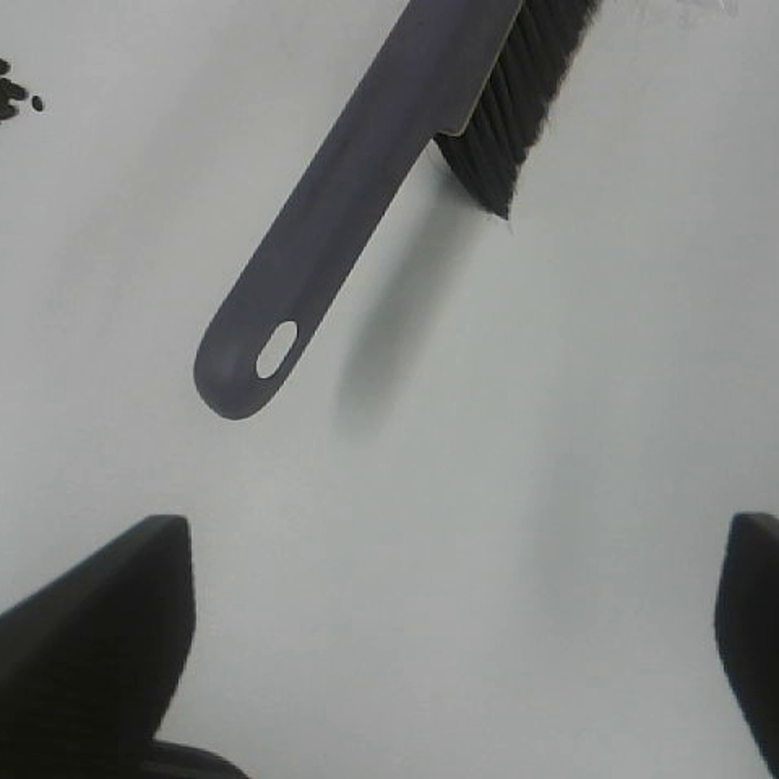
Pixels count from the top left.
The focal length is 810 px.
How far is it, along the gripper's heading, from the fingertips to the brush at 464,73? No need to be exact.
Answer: 24 cm.
